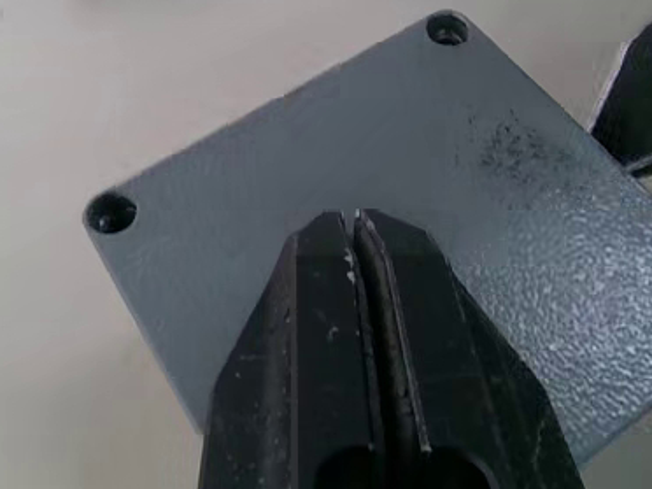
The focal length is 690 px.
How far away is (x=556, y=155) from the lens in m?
0.112

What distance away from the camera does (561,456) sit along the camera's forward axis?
63 mm

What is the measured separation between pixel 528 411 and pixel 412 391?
1.1 cm

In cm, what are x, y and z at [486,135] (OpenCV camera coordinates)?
(2.6, -1.8, 11.4)

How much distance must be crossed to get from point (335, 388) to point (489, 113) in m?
0.068

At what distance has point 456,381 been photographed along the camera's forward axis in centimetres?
6.5

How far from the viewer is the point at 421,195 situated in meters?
0.110

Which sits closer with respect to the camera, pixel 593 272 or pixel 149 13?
pixel 593 272

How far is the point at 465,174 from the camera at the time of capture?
0.364 ft

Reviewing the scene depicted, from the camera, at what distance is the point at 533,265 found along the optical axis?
0.104 metres

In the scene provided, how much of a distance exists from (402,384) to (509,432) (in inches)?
0.40

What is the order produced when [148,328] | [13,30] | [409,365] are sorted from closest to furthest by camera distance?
[409,365], [148,328], [13,30]

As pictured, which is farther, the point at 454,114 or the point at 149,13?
the point at 149,13

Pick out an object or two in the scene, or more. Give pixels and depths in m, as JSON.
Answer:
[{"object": "lid", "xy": [477, 165], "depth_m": 0.112}]

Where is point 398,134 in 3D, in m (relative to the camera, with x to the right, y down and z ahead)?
(0.012, -0.018, 0.114)

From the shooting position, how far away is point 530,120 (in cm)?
11.5

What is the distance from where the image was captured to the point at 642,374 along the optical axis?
97 mm
